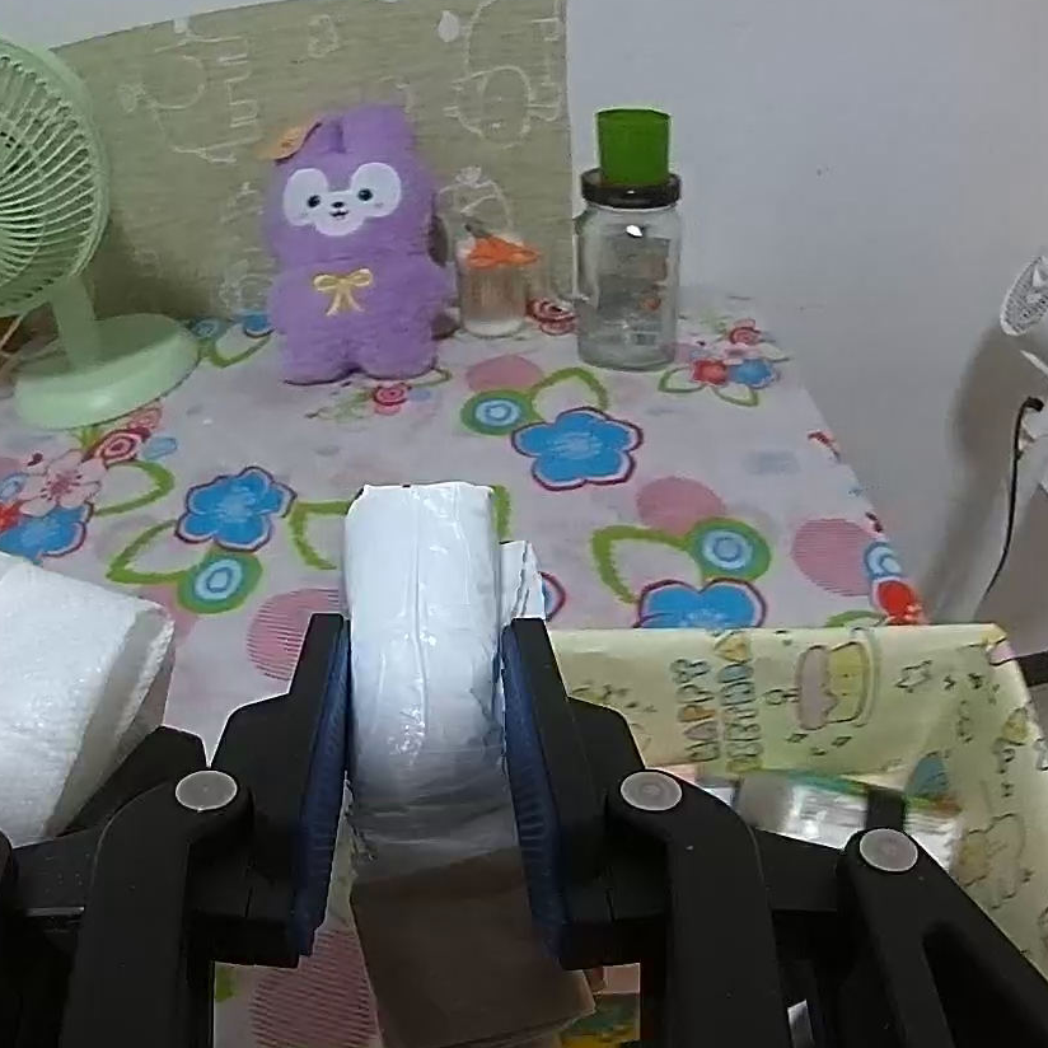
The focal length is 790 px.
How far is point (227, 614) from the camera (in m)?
0.41
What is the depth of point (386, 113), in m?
0.60
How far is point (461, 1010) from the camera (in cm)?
8.9
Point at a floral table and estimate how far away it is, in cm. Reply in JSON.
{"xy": [557, 491], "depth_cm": 46.7}
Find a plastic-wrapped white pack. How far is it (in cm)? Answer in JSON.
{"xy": [422, 656], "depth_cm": 11.1}
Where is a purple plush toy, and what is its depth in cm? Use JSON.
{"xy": [354, 247], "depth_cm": 56.6}
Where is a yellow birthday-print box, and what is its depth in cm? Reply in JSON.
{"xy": [1001, 795], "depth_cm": 18.5}
